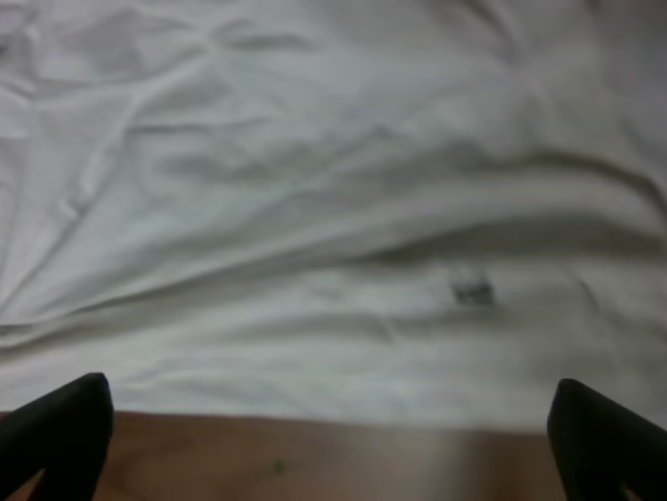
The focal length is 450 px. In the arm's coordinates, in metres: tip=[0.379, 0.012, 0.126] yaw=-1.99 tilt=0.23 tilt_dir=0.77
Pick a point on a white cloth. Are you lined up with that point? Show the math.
White cloth: pixel (364, 210)
Where the gripper would land: (390, 233)
Gap right in the image ≈ -0.013 m
Gap up in the image ≈ 0.010 m
Image right, in the arm's axes = (cos(yaw), sin(yaw)) = (cos(-1.99), sin(-1.99)) = (-0.407, -0.913)
Image up, in the arm's axes = (-sin(yaw), cos(yaw)) = (0.913, -0.407)
Move = gap right × image right + gap up × image up = -0.013 × (-0.407, -0.913) + 0.010 × (0.913, -0.407) = (0.014, 0.008) m
New position = tip + move = (0.379, 0.012) + (0.014, 0.008) = (0.393, 0.020) m
Distance to move = √(0.014² + 0.008²) = 0.016 m
Lined up (within 0.02 m)? 0.016 < 0.02, so yes
